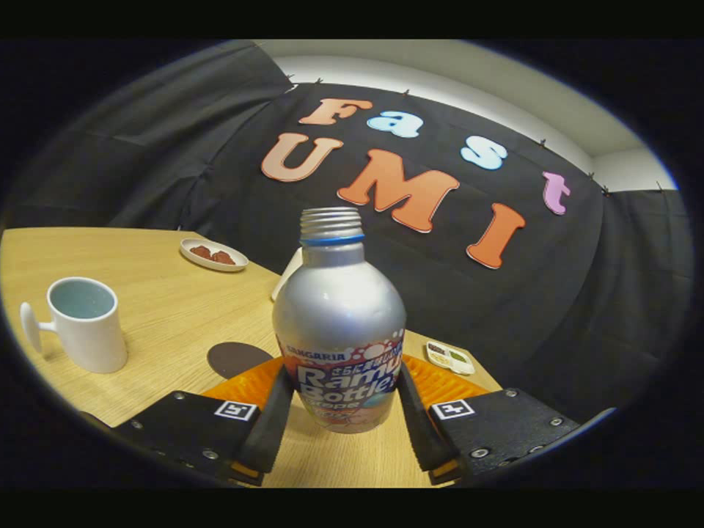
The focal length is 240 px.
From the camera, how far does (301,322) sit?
0.091 m

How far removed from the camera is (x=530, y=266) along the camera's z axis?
812 millimetres

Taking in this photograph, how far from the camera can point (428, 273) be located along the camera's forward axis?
0.885 metres

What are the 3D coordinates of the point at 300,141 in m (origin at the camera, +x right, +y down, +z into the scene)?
(-0.218, -0.623, 0.912)

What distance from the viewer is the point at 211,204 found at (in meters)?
0.923

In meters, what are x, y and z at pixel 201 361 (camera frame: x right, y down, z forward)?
(-0.187, 0.138, 0.234)

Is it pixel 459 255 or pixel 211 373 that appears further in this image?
pixel 459 255

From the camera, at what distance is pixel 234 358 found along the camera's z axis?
27.6cm

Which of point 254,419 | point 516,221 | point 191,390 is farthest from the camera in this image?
point 516,221

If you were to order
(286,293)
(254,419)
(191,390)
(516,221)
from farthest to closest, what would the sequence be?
(516,221) > (191,390) > (286,293) > (254,419)

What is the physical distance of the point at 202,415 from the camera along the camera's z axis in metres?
0.055

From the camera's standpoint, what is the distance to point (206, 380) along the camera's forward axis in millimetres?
206

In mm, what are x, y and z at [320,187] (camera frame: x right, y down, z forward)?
(-122, -354, 916)

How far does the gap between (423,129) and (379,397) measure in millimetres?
1080

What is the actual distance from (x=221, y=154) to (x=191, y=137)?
20.1 centimetres

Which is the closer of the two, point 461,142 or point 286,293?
point 286,293

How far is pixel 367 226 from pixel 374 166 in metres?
0.284

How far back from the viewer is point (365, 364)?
93mm

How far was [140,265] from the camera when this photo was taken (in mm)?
344

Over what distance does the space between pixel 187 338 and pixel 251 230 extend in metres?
0.787

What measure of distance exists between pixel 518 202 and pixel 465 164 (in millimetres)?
286

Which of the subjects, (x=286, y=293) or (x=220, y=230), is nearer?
(x=286, y=293)

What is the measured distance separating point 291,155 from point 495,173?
0.871 meters
